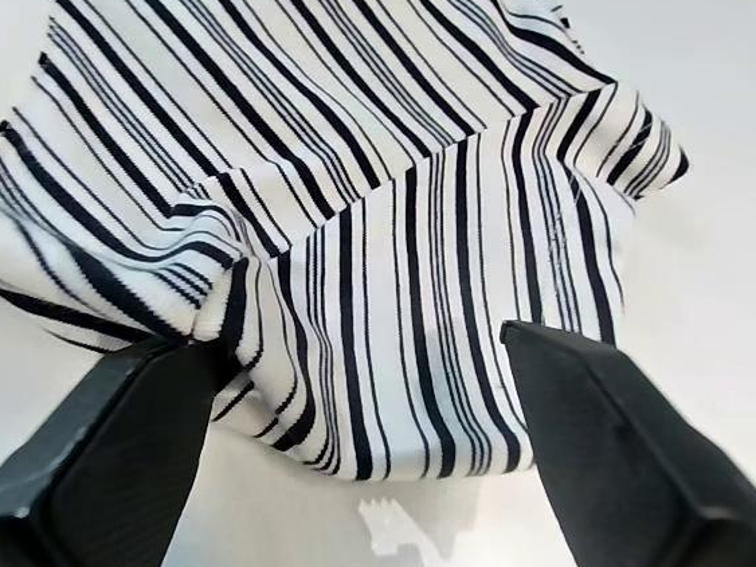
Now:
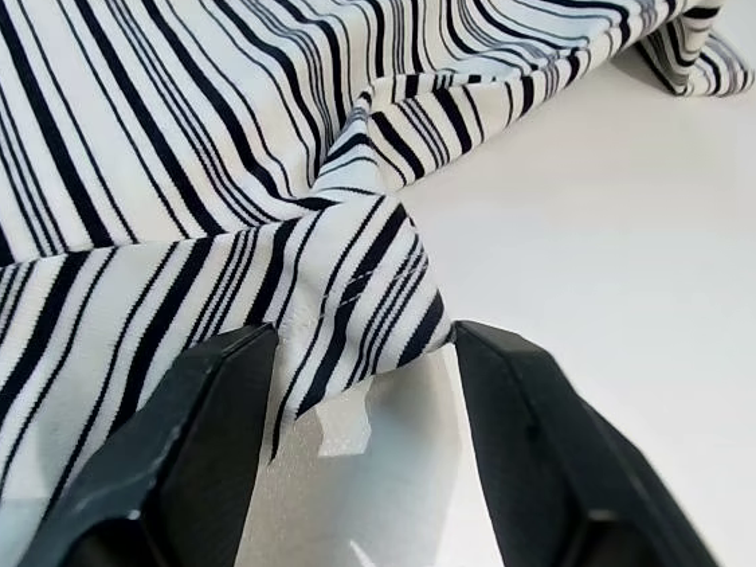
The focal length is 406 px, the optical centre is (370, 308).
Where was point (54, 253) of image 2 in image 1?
moved
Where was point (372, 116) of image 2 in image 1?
moved
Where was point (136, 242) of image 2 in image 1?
moved
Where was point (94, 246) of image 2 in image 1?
moved
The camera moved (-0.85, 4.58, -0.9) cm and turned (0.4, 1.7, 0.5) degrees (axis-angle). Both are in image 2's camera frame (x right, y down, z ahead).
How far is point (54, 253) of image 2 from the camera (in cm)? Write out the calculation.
Match in image 1: it moved, so can't triangulate
Estimated depth ≈ 10.1 cm
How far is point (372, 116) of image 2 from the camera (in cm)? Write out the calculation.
Match in image 1: it moved, so can't triangulate
Estimated depth ≈ 13.4 cm
